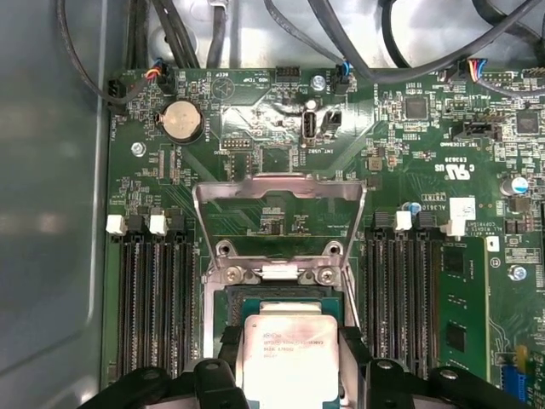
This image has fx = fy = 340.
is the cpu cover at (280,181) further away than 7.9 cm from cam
Yes.
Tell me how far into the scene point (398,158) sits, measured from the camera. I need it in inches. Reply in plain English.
The range from the camera to point (398,158) is 6.9 in.
